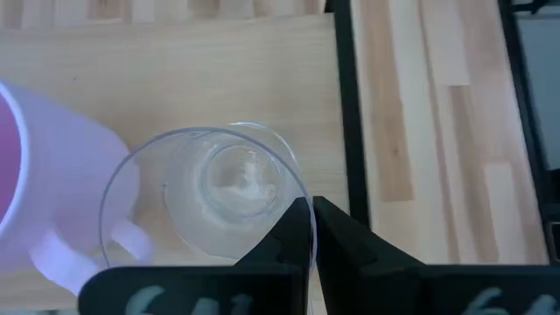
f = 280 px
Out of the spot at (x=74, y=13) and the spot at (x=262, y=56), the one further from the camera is the spot at (x=74, y=13).
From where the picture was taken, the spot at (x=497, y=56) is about 36.4 centimetres away.
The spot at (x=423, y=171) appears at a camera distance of 33.9 centimetres.
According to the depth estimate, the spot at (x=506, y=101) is 35.3 centimetres from the camera.
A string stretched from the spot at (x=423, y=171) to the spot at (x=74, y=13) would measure 50.1 centimetres.
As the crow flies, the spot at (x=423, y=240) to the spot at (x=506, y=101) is 20.7 centimetres.
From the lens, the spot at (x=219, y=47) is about 21.1 centimetres away.
